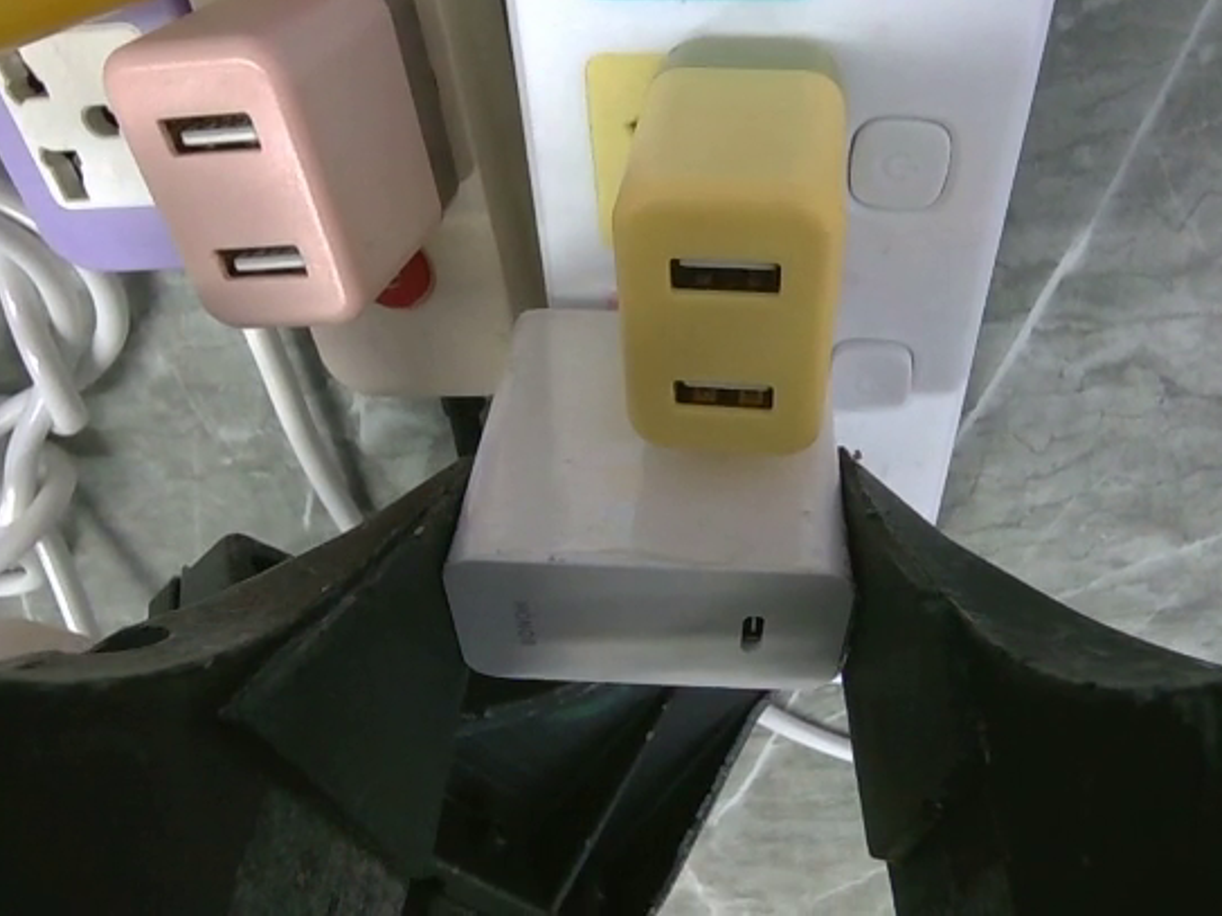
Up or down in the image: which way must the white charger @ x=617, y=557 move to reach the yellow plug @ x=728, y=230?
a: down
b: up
b
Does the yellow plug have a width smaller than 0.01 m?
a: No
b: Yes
a
